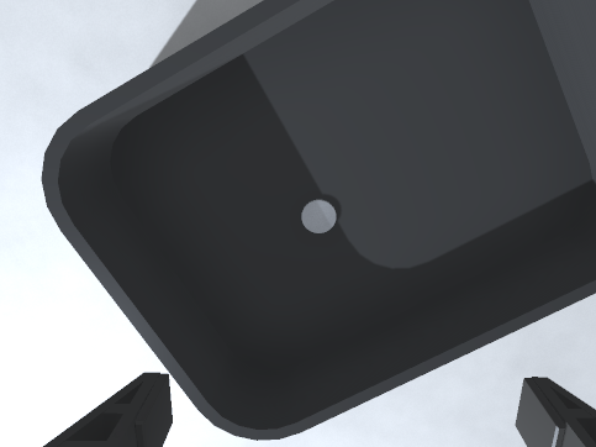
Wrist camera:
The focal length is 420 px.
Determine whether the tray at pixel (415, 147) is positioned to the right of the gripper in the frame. yes
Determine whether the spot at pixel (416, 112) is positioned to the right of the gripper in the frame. yes
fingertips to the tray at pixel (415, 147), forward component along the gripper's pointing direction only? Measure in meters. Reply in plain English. Depth-wise, along the approach, the tray at pixel (415, 147) lies in front of the fingers by 0.117 m.
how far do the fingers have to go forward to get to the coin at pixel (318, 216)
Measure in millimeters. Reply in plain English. Along the tool axis, the coin at pixel (318, 216) sits beyond the tool tip by 114 mm.
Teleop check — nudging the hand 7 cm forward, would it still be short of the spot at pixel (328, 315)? yes
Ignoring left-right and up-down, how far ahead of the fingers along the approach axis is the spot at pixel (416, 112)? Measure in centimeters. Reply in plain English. Looking down the gripper's axis, the fingertips are behind the spot at pixel (416, 112) by 11.7 cm.
